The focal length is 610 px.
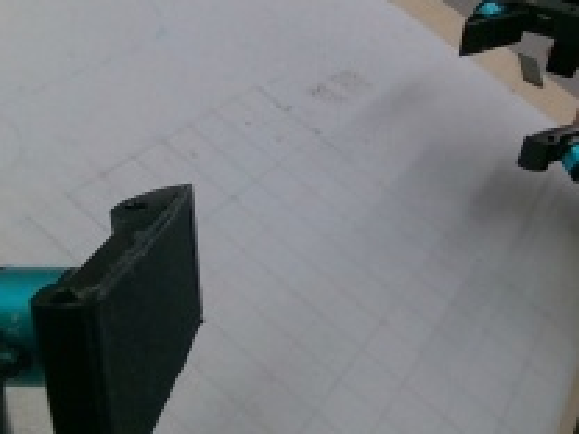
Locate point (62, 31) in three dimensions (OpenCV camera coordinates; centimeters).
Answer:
(-12.3, -10.2, 34.0)

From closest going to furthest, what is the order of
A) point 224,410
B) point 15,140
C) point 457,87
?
point 224,410 → point 15,140 → point 457,87

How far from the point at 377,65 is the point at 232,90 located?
0.125 m

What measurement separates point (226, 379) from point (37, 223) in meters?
0.103

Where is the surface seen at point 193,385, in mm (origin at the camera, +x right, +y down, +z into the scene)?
(-37, 65, 242)

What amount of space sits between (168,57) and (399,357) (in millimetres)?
214

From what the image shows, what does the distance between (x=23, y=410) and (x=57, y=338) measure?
16.9 cm

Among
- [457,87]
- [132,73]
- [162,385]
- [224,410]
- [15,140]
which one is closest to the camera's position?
[162,385]

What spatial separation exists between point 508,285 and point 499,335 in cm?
3.7

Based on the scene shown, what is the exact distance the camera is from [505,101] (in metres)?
0.464

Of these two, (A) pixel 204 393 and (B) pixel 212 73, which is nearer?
(A) pixel 204 393

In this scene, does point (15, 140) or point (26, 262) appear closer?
point (26, 262)

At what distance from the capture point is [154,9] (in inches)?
14.96

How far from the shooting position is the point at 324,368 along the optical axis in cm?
26.4

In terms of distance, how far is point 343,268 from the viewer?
0.995 ft

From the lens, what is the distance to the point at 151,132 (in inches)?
12.44

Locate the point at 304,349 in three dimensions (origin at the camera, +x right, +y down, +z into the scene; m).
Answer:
(0.007, 0.058, 0.268)

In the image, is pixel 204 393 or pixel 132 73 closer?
pixel 204 393

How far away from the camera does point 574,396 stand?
0.995 feet

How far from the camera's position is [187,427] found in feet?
0.759

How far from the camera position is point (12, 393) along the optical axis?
21.9cm

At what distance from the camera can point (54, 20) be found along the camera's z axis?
13.48 inches
